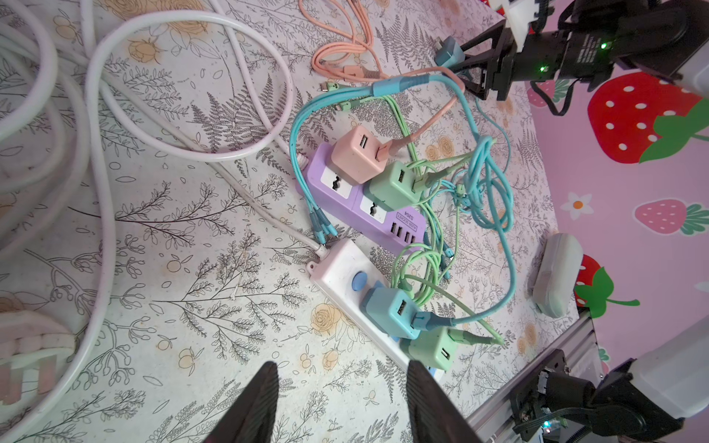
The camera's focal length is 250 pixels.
In the camera view, is neither 'the gripper is right of the plug at [390, 191]' nor 'the plug at [390, 191] is left of the gripper' false?

No.

Sweeping right in the camera image, does the gripper travel away from or toward the purple power strip at [395, 229]?

Toward.

